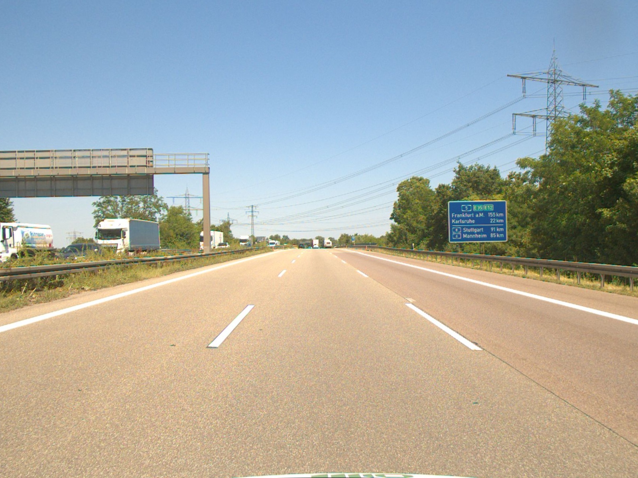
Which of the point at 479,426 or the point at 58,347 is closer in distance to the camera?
the point at 479,426

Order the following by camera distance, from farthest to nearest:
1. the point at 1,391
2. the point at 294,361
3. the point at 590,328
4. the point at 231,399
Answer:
the point at 590,328, the point at 294,361, the point at 1,391, the point at 231,399

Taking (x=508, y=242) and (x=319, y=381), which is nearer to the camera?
(x=319, y=381)

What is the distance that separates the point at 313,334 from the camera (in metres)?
10.5

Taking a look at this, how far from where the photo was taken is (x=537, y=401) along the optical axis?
609cm

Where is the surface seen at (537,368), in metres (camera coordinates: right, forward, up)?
(2.64, 7.74, -1.49)

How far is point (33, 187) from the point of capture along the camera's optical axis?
50915mm

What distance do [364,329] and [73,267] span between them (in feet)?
43.6

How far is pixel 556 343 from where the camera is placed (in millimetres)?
9493

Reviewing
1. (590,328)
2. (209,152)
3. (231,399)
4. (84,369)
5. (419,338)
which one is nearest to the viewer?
(231,399)

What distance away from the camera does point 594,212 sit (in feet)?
105

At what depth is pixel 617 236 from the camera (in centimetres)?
2848

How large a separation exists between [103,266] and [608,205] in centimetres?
2347

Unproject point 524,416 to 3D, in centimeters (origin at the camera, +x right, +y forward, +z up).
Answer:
(179, 561, -148)

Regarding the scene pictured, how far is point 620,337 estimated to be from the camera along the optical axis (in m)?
10.1

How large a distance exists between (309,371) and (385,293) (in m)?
11.0

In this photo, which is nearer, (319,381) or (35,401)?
(35,401)

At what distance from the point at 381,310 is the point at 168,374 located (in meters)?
7.69

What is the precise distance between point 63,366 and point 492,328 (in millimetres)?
7032

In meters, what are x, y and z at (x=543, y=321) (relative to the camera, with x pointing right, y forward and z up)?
(4.23, 12.09, -1.48)

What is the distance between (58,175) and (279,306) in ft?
134

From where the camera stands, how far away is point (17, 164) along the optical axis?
50.9m

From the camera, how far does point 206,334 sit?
10401 millimetres
